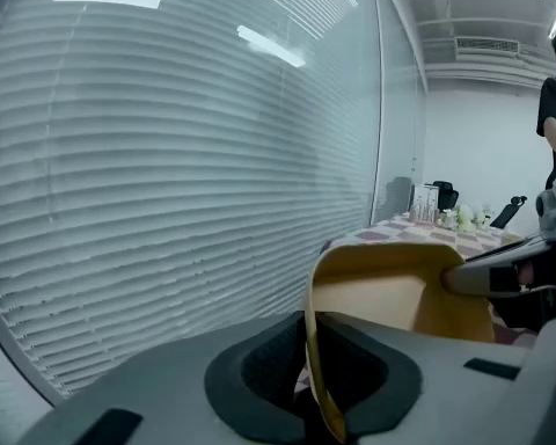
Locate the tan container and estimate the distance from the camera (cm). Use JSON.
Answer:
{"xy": [393, 297], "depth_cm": 12.1}

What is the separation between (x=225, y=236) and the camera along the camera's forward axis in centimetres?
31.3

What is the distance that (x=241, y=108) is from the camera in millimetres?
271

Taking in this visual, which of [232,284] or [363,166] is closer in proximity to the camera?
[232,284]

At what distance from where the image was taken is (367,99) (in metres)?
0.52

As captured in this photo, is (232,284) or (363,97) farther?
(363,97)

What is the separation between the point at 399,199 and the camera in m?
1.05

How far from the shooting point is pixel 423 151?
1.74m

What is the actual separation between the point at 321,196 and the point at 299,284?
0.26 metres

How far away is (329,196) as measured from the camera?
0.50 meters

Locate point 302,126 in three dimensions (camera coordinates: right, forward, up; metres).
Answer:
(0.052, 0.369, 0.221)

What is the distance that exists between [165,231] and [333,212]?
0.44 metres

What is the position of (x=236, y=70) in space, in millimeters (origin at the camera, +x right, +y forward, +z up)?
(-79, 242, 257)

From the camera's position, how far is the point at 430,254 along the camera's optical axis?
11.4cm

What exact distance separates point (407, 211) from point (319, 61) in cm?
161.3

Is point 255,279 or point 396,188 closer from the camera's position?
point 255,279

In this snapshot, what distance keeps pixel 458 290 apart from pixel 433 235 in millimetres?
344

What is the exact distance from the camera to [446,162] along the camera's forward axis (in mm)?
1739
